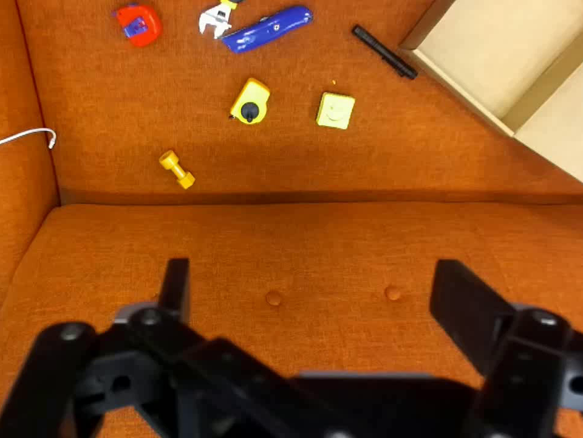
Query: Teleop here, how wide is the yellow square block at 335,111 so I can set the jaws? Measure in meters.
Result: Around 0.053m.
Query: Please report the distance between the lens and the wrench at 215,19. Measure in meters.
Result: Around 0.674m.
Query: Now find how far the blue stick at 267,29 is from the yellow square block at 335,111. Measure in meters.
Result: Around 0.169m.
